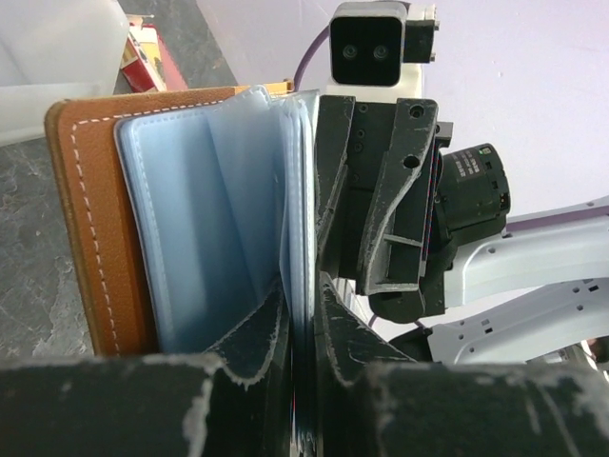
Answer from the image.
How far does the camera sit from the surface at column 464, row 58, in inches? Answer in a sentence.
In this image, the depth of the surface at column 464, row 58 is roughly 24.2 inches.

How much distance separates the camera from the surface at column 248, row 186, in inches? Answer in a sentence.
Measured from the camera, the surface at column 248, row 186 is 4.6 inches away.

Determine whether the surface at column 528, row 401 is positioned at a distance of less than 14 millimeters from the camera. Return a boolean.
False

